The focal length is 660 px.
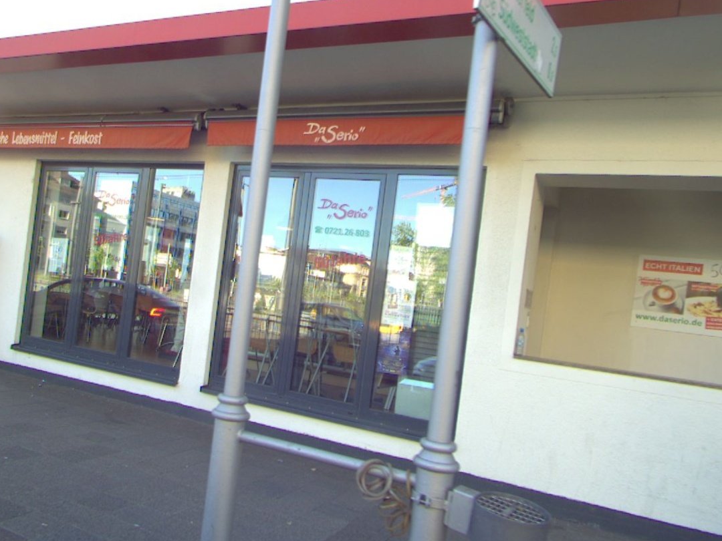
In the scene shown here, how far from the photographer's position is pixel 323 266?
6.59 meters

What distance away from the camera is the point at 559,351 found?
7.57 m

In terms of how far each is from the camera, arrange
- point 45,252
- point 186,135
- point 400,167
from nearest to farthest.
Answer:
point 400,167 < point 186,135 < point 45,252

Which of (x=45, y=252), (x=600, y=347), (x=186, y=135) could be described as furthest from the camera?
(x=45, y=252)

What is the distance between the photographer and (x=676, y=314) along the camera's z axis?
7205 mm

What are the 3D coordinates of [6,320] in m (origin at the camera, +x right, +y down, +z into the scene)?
(-4.63, 0.62, 8.04)

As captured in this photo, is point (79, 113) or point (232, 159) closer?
point (232, 159)

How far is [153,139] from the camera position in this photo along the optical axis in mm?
6882

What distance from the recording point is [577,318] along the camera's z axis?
7570mm

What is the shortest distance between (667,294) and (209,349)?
477cm

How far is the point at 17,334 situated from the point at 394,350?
5.05 metres

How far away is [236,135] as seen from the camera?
6.51 metres

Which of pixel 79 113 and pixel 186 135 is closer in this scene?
pixel 186 135

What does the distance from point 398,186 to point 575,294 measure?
99.4 inches

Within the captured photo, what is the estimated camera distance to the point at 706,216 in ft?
23.8

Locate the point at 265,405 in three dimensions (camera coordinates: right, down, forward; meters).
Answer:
(-0.96, 1.29, 6.44)

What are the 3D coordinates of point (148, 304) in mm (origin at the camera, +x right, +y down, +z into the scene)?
(-3611, 552, 10778)

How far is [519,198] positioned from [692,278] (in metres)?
2.51

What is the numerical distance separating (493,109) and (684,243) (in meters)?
5.73

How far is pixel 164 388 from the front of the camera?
7032 millimetres

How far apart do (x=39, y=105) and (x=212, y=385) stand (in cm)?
397

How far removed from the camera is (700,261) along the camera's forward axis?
7.22 m

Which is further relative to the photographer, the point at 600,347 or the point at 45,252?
the point at 45,252
